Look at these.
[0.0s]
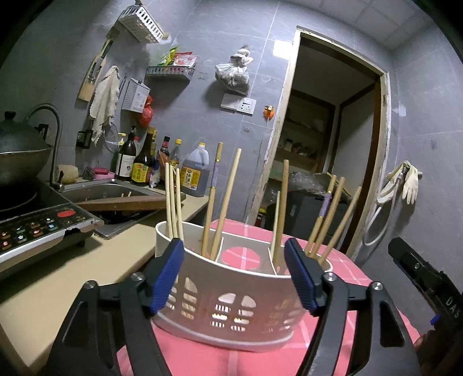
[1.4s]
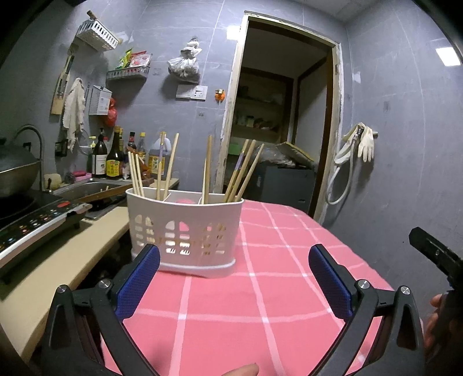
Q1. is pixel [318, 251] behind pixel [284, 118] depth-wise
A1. No

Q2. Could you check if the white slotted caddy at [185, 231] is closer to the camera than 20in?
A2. Yes

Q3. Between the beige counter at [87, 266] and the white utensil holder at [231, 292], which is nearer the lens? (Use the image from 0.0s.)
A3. The white utensil holder

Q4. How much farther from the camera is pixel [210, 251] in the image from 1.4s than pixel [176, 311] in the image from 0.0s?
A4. 4.3in

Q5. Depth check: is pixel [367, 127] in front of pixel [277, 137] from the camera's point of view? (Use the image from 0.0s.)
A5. No

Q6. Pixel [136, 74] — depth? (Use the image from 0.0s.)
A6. 26.1in

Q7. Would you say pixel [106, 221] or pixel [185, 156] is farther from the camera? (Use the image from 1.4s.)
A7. Pixel [185, 156]

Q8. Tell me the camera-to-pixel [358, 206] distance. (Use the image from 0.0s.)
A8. 38.2in

